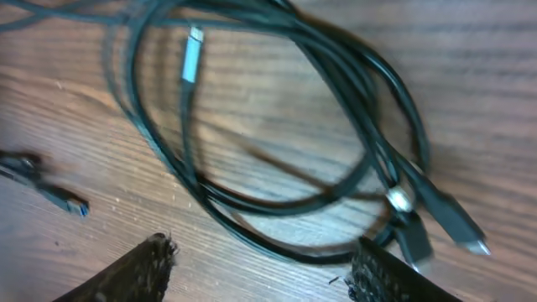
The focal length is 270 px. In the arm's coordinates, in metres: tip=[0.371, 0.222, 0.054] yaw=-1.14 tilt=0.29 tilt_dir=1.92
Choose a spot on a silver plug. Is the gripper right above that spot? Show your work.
Silver plug: at (191, 54)
Spot straight below the gripper: (297, 173)
Gap right in the image ≈ -0.058 m
Gap up in the image ≈ 0.060 m
Image right, in the arm's axes = (cos(yaw), sin(yaw)) = (cos(-1.14), sin(-1.14)) = (0.418, -0.909)
Image up, in the arm's axes = (-sin(yaw), cos(yaw)) = (0.909, 0.418)
Move = gap right · image right + gap up · image up = -0.058 · (0.418, -0.909) + 0.060 · (0.909, 0.418) = (0.030, 0.078) m
New position = tip + move = (0.371, 0.222) + (0.030, 0.078) = (0.401, 0.300) m
Distance to move = √(0.030² + 0.078²) = 0.084 m
Lined up (within 0.02 m)? 0.084 ≥ 0.02, so no
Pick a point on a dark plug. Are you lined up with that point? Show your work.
Dark plug: at (457, 220)
Spot straight below the gripper: (297, 173)
Gap right in the image ≈ 0.068 m
Gap up in the image ≈ 0.003 m
Image right, in the arm's axes = (cos(yaw), sin(yaw)) = (cos(-1.14), sin(-1.14)) = (0.418, -0.909)
Image up, in the arm's axes = (-sin(yaw), cos(yaw)) = (0.909, 0.418)
Move = gap right · image right + gap up · image up = 0.068 · (0.418, -0.909) + 0.003 · (0.909, 0.418) = (0.031, -0.061) m
New position = tip + move = (0.371, 0.222) + (0.031, -0.061) = (0.402, 0.161) m
Distance to move = √(0.031² + (-0.061)²) = 0.068 m
Lined up (within 0.02 m)? 0.068 ≥ 0.02, so no
